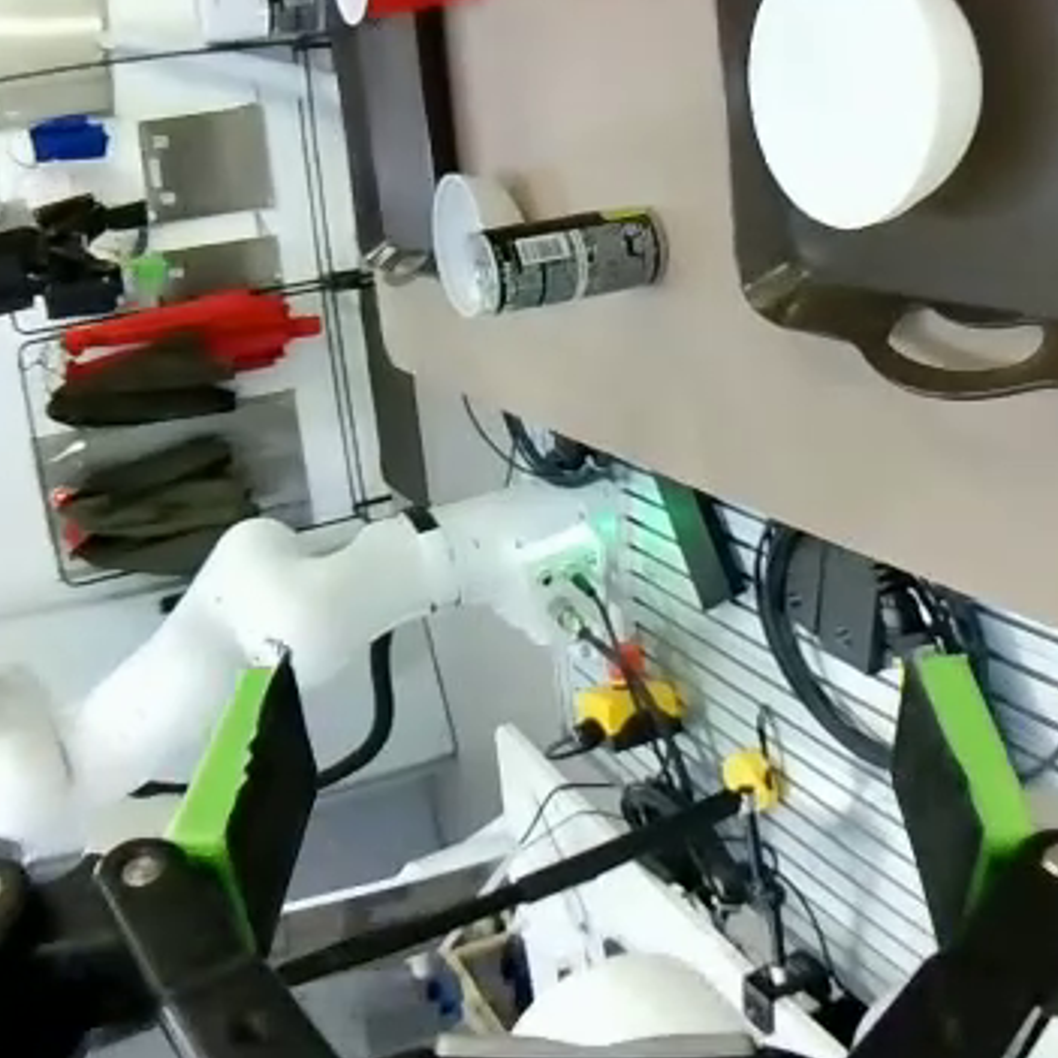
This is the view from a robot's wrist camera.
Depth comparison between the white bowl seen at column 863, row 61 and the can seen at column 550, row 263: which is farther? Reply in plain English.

Comparing the white bowl seen at column 863, row 61 with the can seen at column 550, row 263, the object at greater depth is the can.

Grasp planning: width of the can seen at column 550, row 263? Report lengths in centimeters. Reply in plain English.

The can seen at column 550, row 263 is roughly 5.0 cm across.

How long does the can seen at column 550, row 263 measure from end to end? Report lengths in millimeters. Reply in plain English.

Measured end to end, the can seen at column 550, row 263 is approximately 115 mm.

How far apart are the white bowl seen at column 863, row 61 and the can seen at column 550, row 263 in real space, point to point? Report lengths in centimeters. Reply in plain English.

Measured in 3D, the distance from the white bowl seen at column 863, row 61 to the can seen at column 550, row 263 is 27.2 cm.

